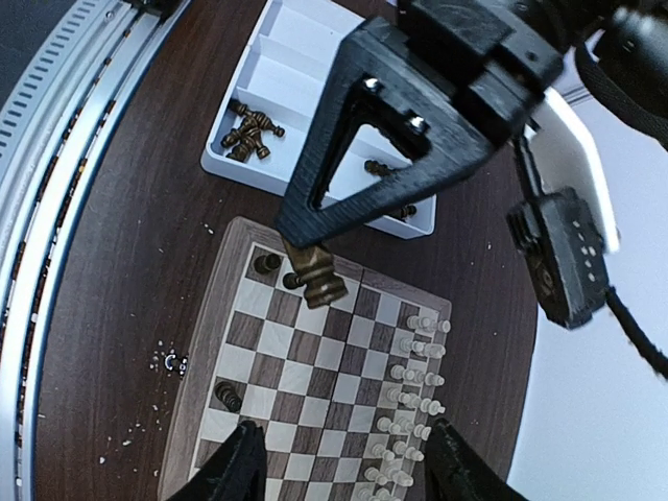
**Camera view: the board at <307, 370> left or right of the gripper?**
left

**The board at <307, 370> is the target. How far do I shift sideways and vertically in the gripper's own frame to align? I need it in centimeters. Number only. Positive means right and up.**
(-3.3, -15.0)

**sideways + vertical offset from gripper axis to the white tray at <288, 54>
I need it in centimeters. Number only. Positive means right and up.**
(-6.2, 14.5)

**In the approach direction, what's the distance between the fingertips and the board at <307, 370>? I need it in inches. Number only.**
7.4

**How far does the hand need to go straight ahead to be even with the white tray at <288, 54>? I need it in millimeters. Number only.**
366

